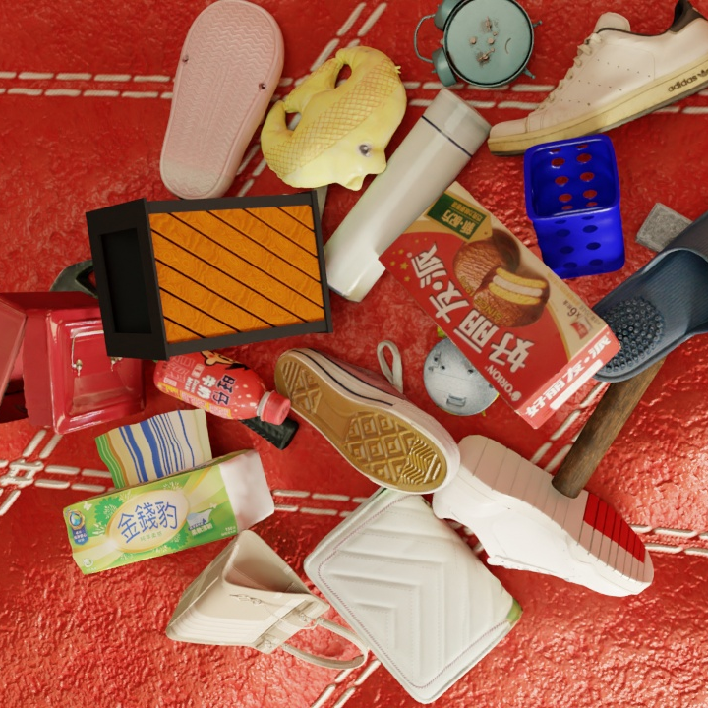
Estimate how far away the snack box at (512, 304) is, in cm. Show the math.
Edges: (415, 220), (582, 387)
Actual size across the line of sight ≈ 22.6 cm
Apparent size = sqrt((582 - 415)^2 + (387 - 220)^2) = 236 px
Focal length ≈ 900 px
Distance = focal length * actual size / apparent size = 900 * 22.6 / 236 = 86.2 cm
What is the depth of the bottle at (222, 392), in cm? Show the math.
Edges: (157, 362), (289, 414)
Actual size across the line of sight ≈ 14.8 cm
Apparent size = sqrt((289 - 157)^2 + (414 - 362)^2) = 142 px
Distance = focal length * actual size / apparent size = 900 * 14.8 / 142 = 93.8 cm
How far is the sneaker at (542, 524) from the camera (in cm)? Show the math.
Edges: (452, 480), (648, 586)
Actual size across the line of sight ≈ 22.9 cm
Apparent size = sqrt((648 - 452)^2 + (586 - 480)^2) = 223 px
Distance = focal length * actual size / apparent size = 900 * 22.9 / 223 = 92.4 cm
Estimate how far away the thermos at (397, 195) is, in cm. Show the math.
Edges: (470, 106), (330, 288)
Actual size across the line of sight ≈ 23.5 cm
Apparent size = sqrt((470 - 330)^2 + (288 - 106)^2) = 230 px
Distance = focal length * actual size / apparent size = 900 * 23.5 / 230 = 92.0 cm
